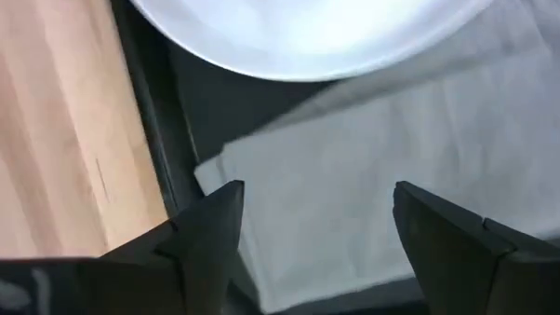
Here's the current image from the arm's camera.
[request] The napkin at pixel (372, 157): nearer than 2 in to the end effector's fingertips? True or false?
[reply] false
